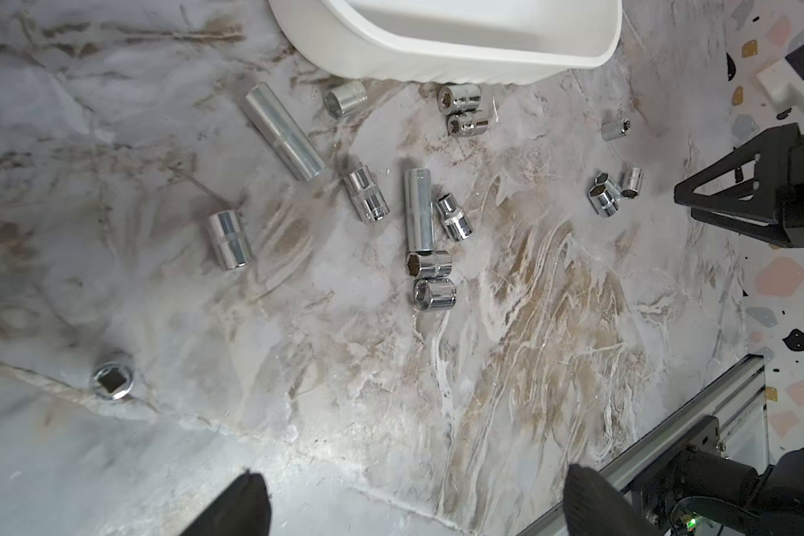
To stop the short socket located at x=433, y=292 from being pushed sideways into the long deep socket located at x=273, y=120, which side of the short socket located at x=433, y=292 should a stopper go on, left or right, as the camera sees it?

left

Sorting the short socket located at x=433, y=292 and the long deep socket located at x=273, y=120 by pixel x in descending order, which comes first, the short socket located at x=433, y=292 or the long deep socket located at x=273, y=120?

the short socket

